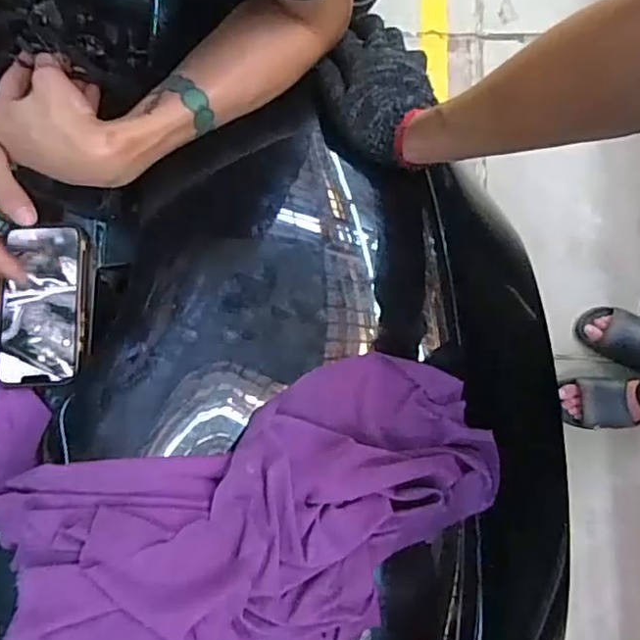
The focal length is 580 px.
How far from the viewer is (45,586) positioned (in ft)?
1.247

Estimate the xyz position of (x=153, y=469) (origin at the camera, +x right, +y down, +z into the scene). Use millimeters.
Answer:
(-120, 108, 425)

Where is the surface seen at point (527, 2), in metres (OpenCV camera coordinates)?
(0.538, -0.822, 1.480)

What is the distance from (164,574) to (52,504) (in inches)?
3.50

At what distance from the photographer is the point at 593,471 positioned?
4.429 ft

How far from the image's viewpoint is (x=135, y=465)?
1.388 ft

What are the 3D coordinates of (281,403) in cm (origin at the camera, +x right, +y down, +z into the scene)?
(-3.1, 6.7, 47.6)

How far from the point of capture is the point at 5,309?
0.529m

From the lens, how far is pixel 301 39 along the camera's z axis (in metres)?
0.505

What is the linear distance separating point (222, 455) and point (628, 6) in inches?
15.29

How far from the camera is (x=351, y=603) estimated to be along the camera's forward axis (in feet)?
1.475

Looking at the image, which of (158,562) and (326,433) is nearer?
(158,562)

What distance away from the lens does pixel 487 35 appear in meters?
1.471

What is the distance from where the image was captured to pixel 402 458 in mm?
468

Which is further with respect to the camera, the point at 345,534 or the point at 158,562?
the point at 345,534

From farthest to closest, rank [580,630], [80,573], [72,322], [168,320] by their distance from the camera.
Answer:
1. [580,630]
2. [72,322]
3. [168,320]
4. [80,573]

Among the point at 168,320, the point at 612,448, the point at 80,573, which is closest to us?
the point at 80,573

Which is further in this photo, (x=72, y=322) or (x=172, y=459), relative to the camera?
(x=72, y=322)

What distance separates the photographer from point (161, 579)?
39.3 centimetres

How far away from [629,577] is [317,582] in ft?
3.527

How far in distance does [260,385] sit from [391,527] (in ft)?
0.497

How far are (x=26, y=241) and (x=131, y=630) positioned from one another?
0.344 metres

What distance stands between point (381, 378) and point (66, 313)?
0.288 metres
